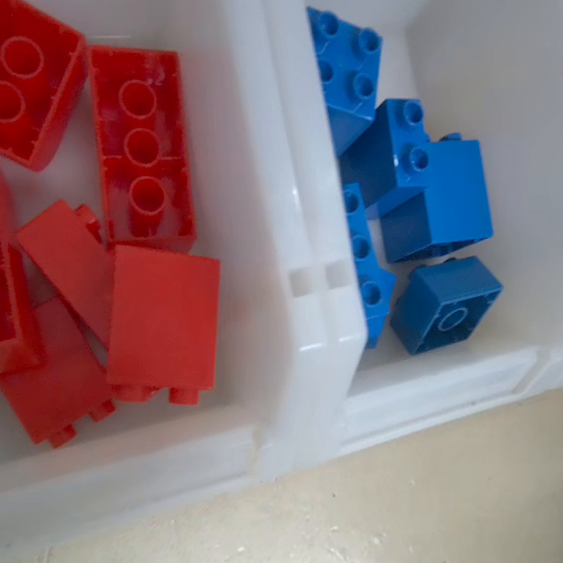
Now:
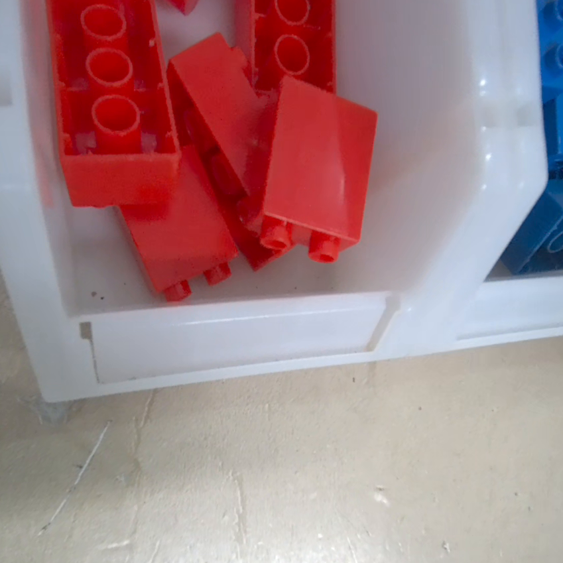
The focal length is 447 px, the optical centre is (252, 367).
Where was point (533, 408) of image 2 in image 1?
[454, 473]
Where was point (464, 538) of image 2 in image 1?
out of view
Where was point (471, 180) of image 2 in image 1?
[289, 344]
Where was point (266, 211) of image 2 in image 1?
[111, 380]
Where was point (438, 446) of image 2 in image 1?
[357, 529]
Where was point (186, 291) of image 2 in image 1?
[71, 434]
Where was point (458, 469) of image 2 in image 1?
[381, 548]
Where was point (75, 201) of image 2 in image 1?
out of view
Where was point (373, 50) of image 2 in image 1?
[216, 191]
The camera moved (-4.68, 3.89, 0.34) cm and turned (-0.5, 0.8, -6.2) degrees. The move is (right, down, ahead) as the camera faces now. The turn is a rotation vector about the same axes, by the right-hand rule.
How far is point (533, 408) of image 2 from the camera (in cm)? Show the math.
In image 1: (454, 473)
Lens distortion: small, but non-square pixels can throw off triangulation
Depth ≈ 21.9 cm
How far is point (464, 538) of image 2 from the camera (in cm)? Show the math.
In image 1: out of view, so can't triangulate
Depth ≈ 20.6 cm
